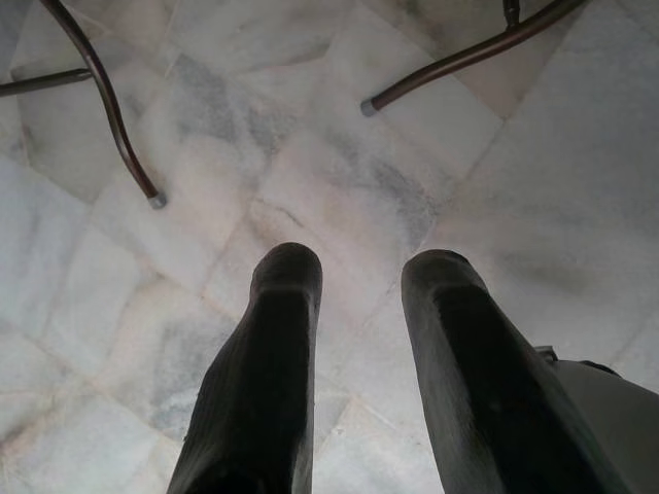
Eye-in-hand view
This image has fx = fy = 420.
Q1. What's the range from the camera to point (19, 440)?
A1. Roughly 81.1 cm.

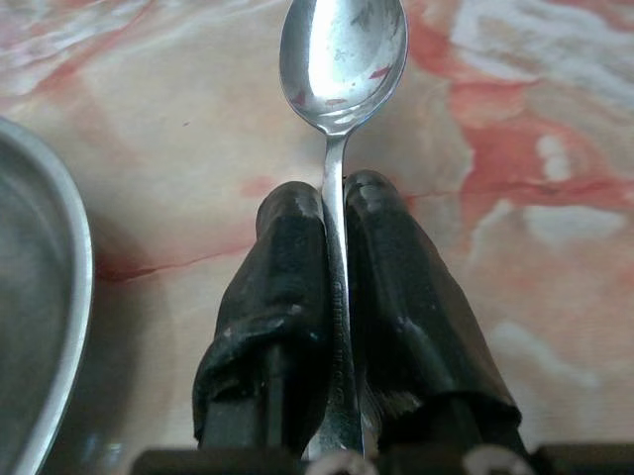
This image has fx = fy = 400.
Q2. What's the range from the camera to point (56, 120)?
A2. Roughly 19.6 cm.

